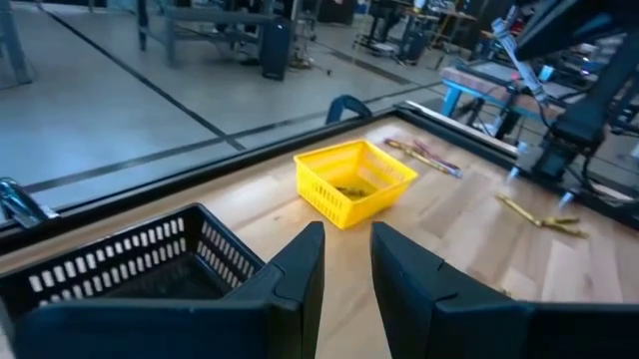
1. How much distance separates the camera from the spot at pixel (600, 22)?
about 9.8 inches
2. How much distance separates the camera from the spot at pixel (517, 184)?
about 25.9 inches
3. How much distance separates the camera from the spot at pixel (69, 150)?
about 70.7 inches
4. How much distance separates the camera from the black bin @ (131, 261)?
about 11.0 inches
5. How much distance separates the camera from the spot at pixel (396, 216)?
about 18.3 inches
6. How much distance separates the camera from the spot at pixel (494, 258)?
about 17.3 inches
